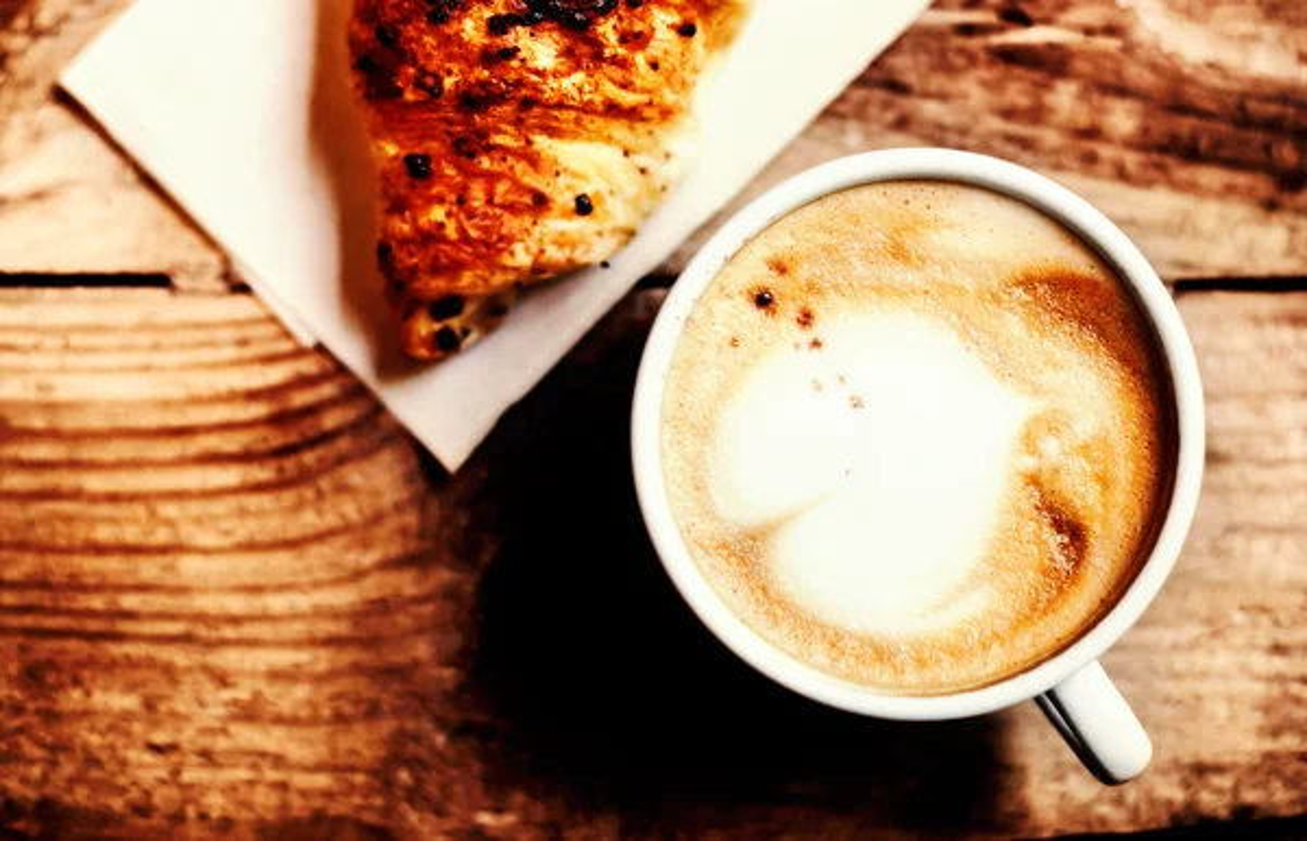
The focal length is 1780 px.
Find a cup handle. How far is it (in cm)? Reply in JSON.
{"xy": [1098, 724], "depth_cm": 30.5}
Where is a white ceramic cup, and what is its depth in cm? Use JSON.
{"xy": [1072, 663], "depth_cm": 29.8}
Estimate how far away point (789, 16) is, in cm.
34.3
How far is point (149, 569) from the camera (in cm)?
35.7
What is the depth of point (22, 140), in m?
0.350
